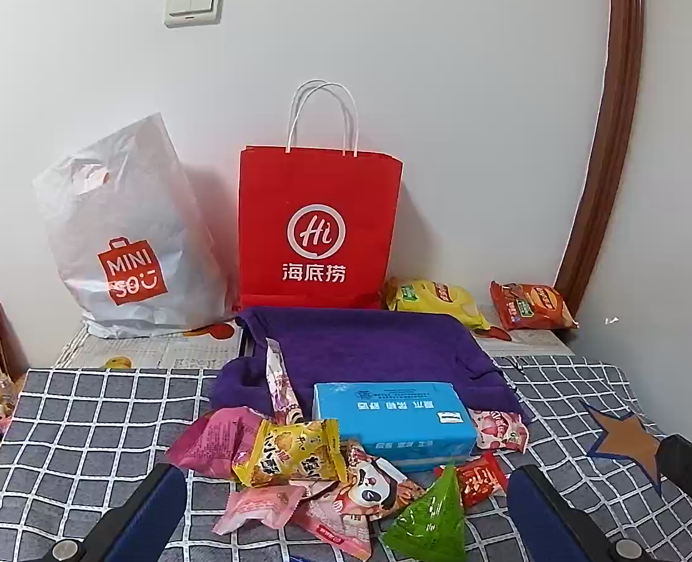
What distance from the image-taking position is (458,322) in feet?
1.988

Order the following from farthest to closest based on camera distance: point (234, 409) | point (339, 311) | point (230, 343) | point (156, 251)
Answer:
point (339, 311)
point (230, 343)
point (156, 251)
point (234, 409)

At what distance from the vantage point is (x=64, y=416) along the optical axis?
34.4 centimetres

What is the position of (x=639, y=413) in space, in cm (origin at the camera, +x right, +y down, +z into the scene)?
(50.6, 19.7, 48.9)

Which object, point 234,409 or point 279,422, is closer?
point 234,409

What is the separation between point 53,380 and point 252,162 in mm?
391

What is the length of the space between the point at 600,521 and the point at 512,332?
0.437 metres

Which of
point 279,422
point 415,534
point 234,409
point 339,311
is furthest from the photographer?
point 339,311

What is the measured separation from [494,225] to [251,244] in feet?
1.514

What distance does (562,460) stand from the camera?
36.5 cm

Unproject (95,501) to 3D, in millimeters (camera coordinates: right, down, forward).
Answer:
(-236, 190, 256)

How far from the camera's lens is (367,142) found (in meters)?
0.612

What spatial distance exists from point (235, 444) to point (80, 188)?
38.0cm

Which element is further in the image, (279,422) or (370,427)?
(279,422)

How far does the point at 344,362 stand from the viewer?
510mm

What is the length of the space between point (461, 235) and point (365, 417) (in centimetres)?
48.0

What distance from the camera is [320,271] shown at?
0.585 metres

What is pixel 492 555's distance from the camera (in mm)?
252

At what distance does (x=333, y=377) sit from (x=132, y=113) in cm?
52.0

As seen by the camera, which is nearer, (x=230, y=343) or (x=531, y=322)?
(x=230, y=343)

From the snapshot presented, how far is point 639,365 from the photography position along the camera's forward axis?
568 mm

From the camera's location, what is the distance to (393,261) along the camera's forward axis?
2.345 feet

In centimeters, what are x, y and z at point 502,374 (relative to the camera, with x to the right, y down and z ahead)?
(20.9, 11.8, 47.2)
